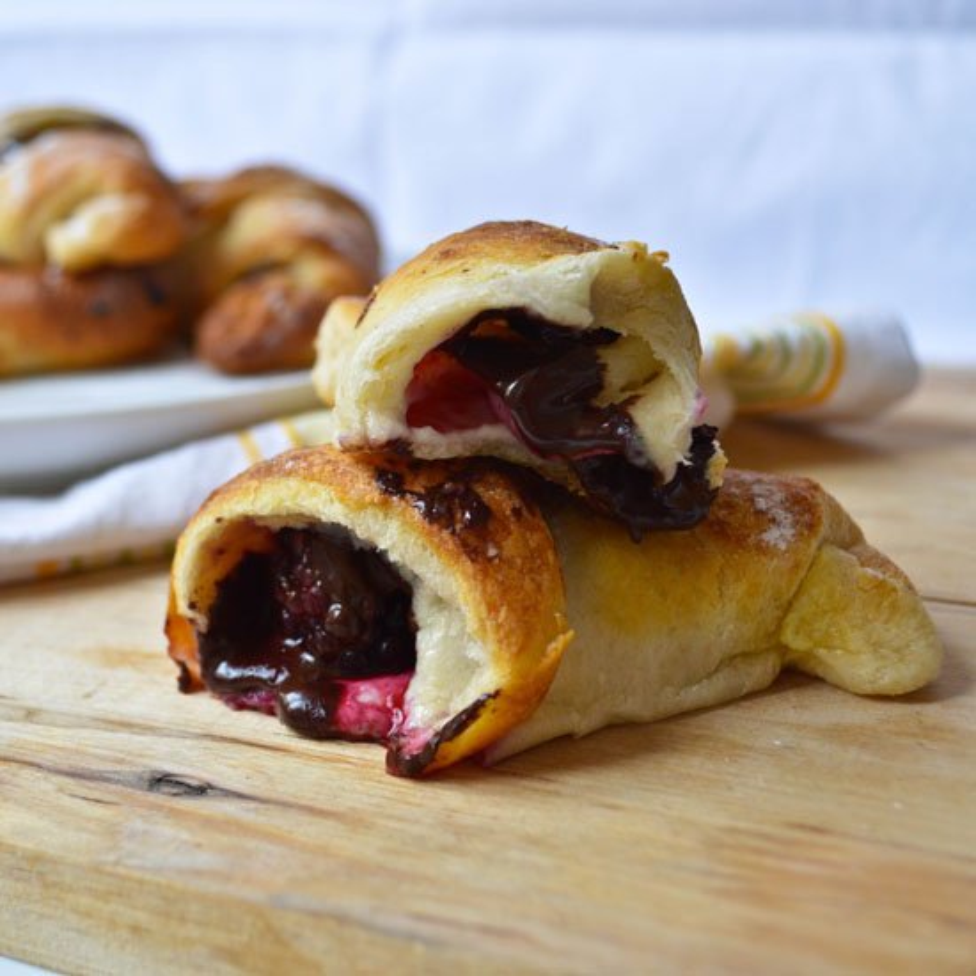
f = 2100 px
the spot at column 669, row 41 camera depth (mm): 608
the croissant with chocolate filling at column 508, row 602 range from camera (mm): 274
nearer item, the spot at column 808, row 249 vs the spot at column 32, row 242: spot at column 32, row 242
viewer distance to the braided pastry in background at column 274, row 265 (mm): 459
